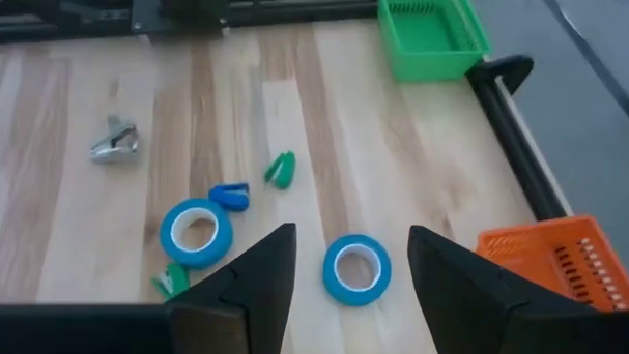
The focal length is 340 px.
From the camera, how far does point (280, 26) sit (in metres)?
0.478

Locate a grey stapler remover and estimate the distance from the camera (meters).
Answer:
(115,143), 0.357 meters

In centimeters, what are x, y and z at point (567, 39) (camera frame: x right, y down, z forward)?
(136.8, -74.2, 178.0)

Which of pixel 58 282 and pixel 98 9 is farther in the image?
pixel 98 9

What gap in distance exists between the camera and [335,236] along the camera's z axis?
0.335 meters

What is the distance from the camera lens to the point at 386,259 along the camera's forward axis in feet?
0.990

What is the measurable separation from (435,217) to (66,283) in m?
0.358

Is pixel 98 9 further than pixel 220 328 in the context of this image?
Yes

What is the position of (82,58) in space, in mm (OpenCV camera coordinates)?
(-297, -152, 436)

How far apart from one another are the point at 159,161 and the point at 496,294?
0.370 meters

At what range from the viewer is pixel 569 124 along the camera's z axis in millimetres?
1499

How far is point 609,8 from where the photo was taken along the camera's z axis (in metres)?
1.918

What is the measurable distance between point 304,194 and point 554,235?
24.4 centimetres

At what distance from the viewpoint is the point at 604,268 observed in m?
0.282

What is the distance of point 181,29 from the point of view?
1.446ft

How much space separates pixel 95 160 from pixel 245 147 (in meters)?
0.160

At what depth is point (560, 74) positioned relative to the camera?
5.427 ft

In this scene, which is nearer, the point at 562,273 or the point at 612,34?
the point at 562,273
